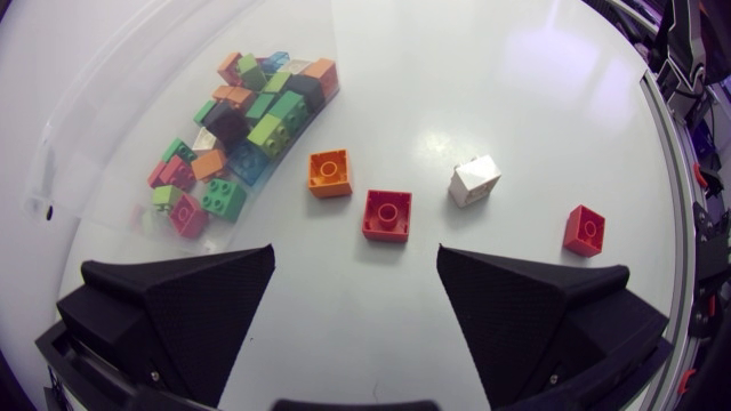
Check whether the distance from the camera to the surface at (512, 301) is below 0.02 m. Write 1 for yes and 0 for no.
0
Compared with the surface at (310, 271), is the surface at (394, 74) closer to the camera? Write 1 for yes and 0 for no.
0
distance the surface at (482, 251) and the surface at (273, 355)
Approximately 0.177 m
